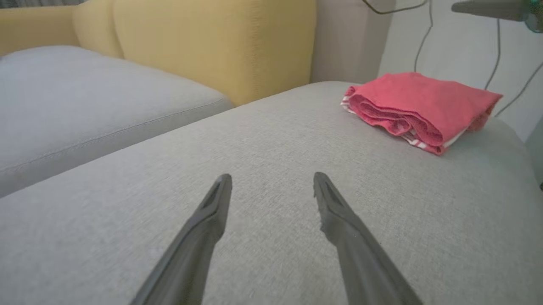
Give the 3D distance separating the garment seen at (425, 108) and the grey sofa seat seen at (87, 103). In centimetres, please. Format: JSON
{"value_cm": 69.4}
wondering how long the garment seen at (425, 108) is
In centimetres, please. Format: JSON
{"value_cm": 21.3}
Which one's further back, the yellow cushion seen at (232, 43) or the garment seen at (425, 108)? Format: JSON
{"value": "yellow cushion"}
